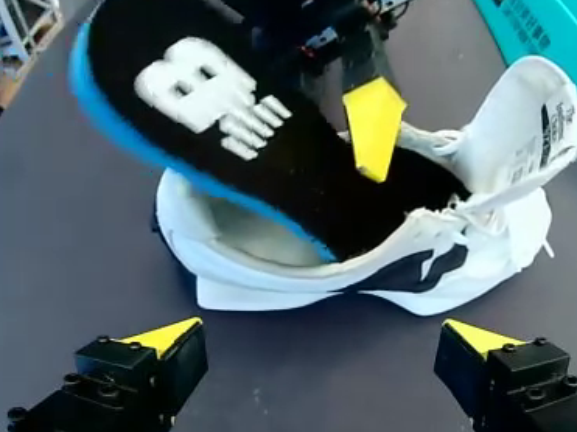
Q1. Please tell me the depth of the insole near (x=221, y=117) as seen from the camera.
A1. 0.091 metres

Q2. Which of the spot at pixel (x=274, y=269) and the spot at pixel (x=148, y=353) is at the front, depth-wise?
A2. the spot at pixel (x=148, y=353)

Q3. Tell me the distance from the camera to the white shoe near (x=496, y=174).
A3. 0.148 metres

